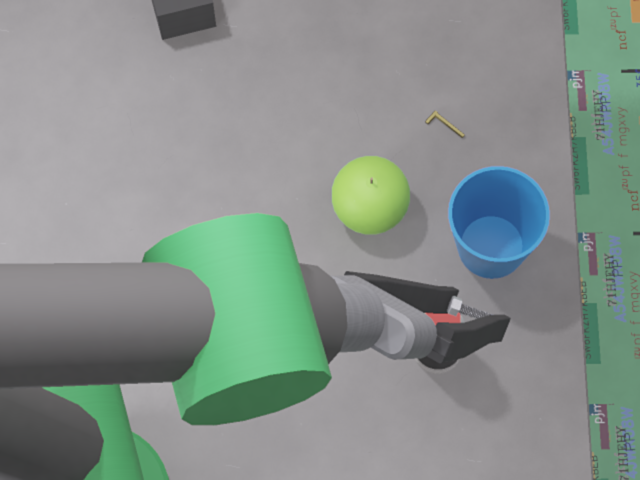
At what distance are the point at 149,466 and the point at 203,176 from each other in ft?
0.917

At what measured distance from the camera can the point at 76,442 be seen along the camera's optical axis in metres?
1.473

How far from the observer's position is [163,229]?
1.820 meters

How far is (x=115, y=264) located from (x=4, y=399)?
0.181 metres

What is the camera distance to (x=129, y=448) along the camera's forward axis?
1.545m

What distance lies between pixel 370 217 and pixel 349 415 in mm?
173

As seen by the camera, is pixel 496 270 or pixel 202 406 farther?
pixel 496 270

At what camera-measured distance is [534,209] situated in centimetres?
175.8

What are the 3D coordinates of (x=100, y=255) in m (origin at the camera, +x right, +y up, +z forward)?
(-0.196, -0.014, 1.812)

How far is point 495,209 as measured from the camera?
71.05 inches

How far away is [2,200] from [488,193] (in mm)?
437

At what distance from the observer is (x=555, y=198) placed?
5.991ft

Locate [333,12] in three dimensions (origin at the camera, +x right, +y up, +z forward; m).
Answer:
(0.013, 0.212, 1.887)

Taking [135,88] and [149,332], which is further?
[135,88]

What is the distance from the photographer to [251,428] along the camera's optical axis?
1.760m

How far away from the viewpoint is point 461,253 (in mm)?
1762
